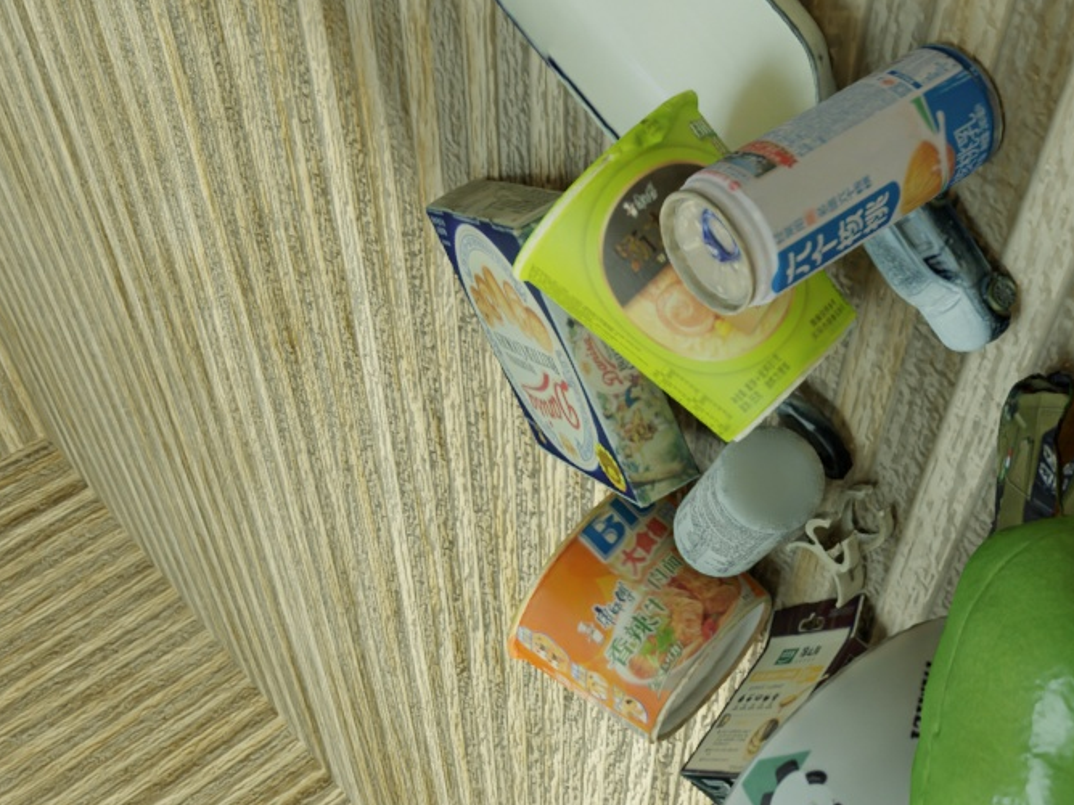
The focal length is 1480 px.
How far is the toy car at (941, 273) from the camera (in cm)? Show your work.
Opposite edges: (904, 217), (991, 342)
Actual size ~ 6.5 cm
Size in the image = sqrt((991 - 904)**2 + (342 - 217)**2) = 152 px
Depth = focal length * actual size / size in the image = 1480 * 6.5 / 152 = 63.3 cm
